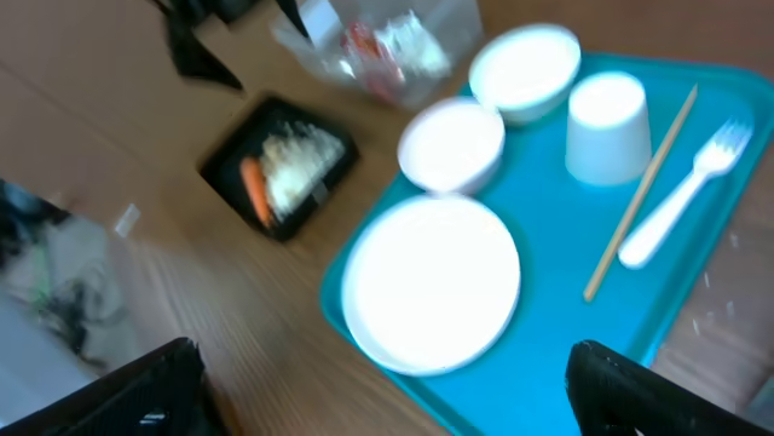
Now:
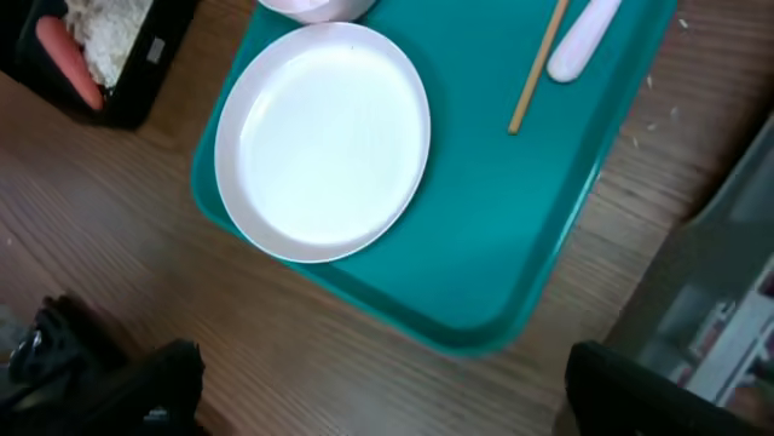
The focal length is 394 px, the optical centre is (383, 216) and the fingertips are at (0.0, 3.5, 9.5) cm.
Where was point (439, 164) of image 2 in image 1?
[523, 315]
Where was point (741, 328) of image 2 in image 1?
out of view
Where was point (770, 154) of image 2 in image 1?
out of view
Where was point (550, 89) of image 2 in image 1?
[620, 271]
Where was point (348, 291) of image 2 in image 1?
[430, 403]
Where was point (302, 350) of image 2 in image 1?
out of view
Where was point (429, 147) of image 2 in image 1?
[518, 298]
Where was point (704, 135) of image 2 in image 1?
[758, 330]
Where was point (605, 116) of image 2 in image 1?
[666, 301]
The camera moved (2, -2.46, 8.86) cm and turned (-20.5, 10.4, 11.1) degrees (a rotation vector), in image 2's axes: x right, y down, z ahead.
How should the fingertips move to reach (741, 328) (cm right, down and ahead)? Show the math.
In image 1: out of view, so can't triangulate
Depth by eye: about 14.1 cm
Right of the camera: about 13.0 cm
Down from the camera: about 4.1 cm
From the fingertips = (right, down, depth) - fingertips = (13.0, 4.1, 14.1) - (0.0, 3.5, 9.5) = (13.0, 0.6, 4.6) cm
Between the fingers? no
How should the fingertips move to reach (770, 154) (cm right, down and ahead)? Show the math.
In image 1: out of view, so can't triangulate
Depth by eye: about 18.0 cm
Right of the camera: about 17.9 cm
Down from the camera: about -2.9 cm
From the fingertips = (right, down, depth) - fingertips = (17.9, -2.9, 18.0) - (0.0, 3.5, 9.5) = (17.9, -6.4, 8.5) cm
Between the fingers? no
